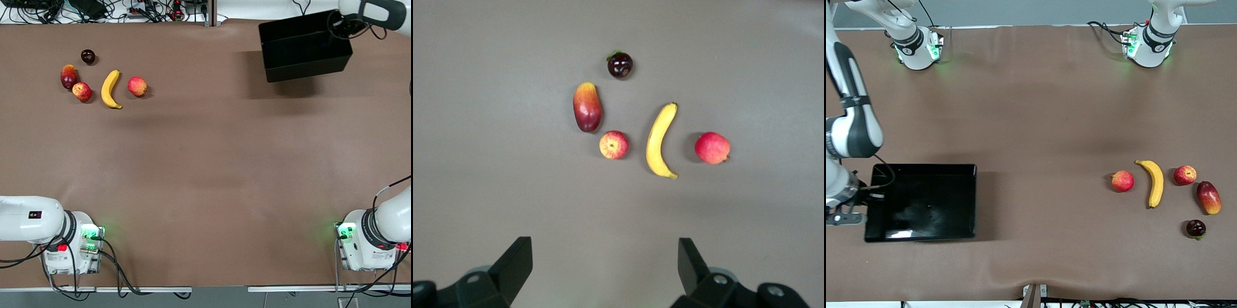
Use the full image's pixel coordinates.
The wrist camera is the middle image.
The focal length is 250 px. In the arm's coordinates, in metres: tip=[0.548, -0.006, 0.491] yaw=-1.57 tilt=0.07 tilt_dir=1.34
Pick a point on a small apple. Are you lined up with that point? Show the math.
Small apple: at (614, 144)
Where the gripper would land: (630, 166)
Error right in the picture ≈ -0.035 m
Error up in the picture ≈ 0.060 m
Picture right, in the arm's axes = (cos(yaw), sin(yaw)) = (cos(-1.57), sin(-1.57)) = (0.001, -1.000)
Picture up, in the arm's axes = (-sin(yaw), cos(yaw)) = (1.000, 0.001)
Move = error right × picture right + error up × picture up = -0.035 × (0.001, -1.000) + 0.060 × (1.000, 0.001) = (0.060, 0.035) m
Goal = tip + move = (0.548, -0.006) + (0.060, 0.035) = (0.608, 0.029) m
Length of the move = √(0.060² + 0.035²) = 0.069 m
Lined up (within 0.02 m)? 0.069 ≥ 0.02, so no
